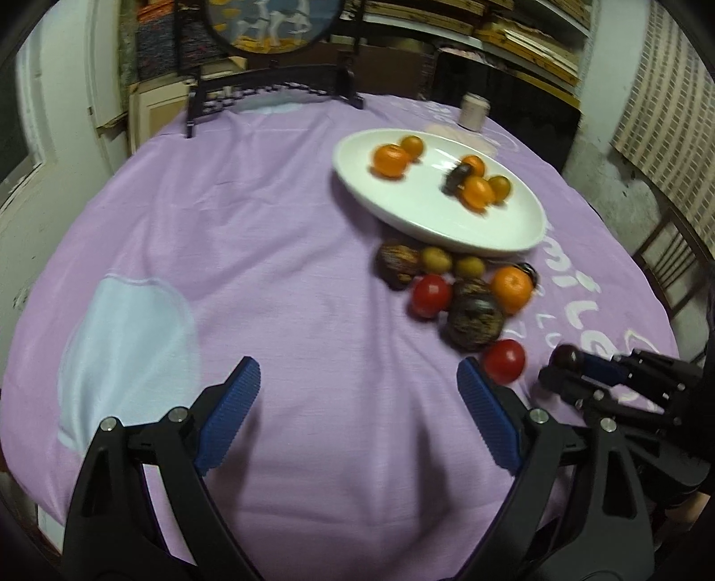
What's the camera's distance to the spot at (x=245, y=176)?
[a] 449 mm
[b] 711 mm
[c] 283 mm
[c] 283 mm
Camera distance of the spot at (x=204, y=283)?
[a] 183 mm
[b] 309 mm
[a] 183 mm
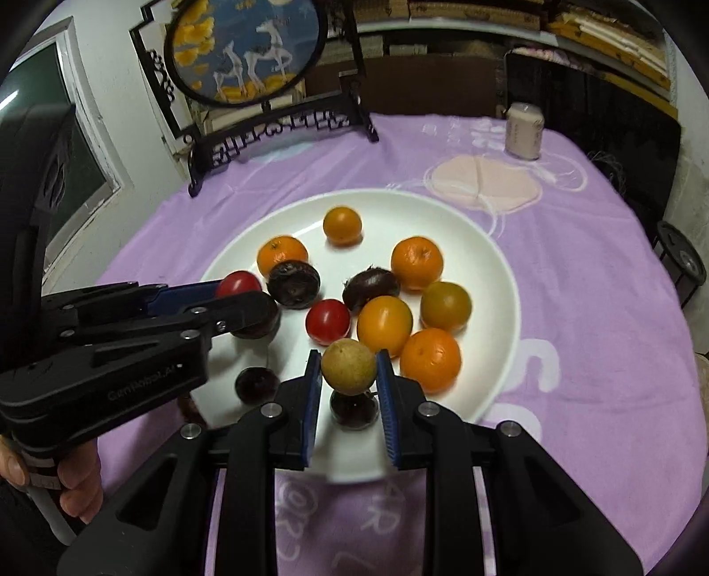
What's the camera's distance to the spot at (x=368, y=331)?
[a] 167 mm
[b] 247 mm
[a] 167 mm
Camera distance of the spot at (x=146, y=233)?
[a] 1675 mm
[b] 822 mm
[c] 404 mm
[c] 404 mm
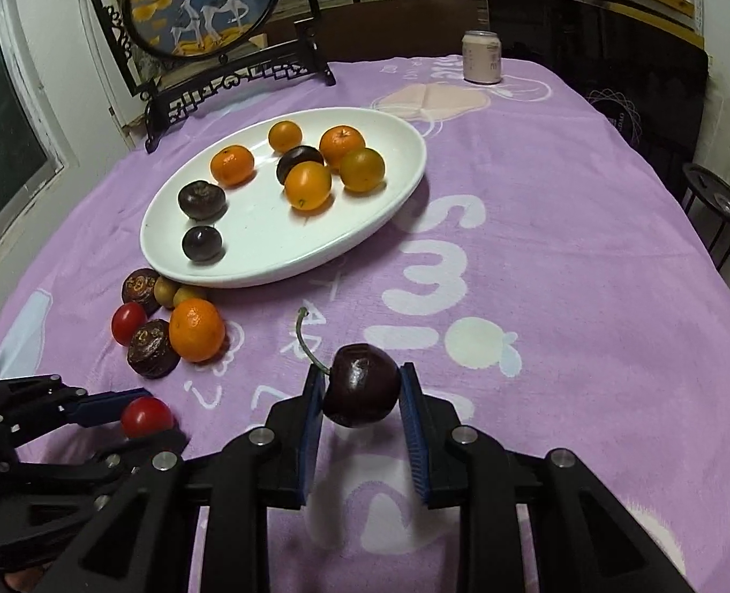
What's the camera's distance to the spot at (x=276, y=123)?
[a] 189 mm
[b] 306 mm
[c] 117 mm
[b] 306 mm
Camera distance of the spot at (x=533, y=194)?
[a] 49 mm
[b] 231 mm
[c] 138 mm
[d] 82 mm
[b] 231 mm
